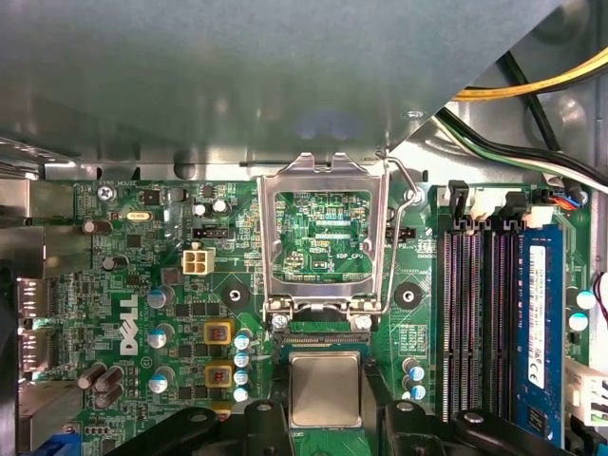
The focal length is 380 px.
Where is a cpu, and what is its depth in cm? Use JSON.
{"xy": [325, 388], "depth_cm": 15.6}
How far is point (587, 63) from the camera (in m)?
0.116
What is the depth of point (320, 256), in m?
0.163
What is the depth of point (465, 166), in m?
0.170
